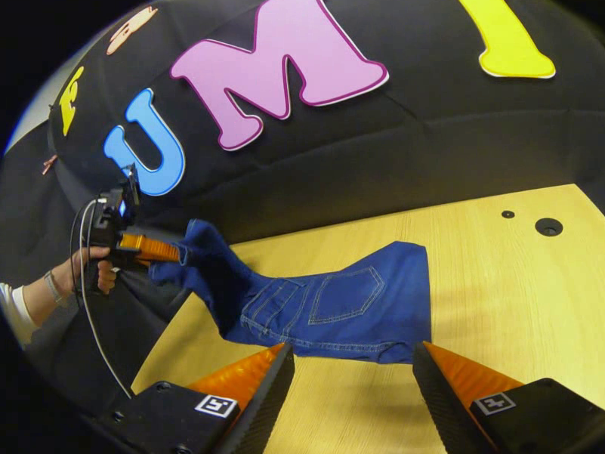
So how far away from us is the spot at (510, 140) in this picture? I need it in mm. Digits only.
281
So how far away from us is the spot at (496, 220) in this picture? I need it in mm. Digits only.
332
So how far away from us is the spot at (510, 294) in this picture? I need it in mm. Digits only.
218
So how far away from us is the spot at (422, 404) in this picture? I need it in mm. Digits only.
175
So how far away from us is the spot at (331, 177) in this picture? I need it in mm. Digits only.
490
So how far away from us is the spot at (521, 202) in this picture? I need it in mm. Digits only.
322
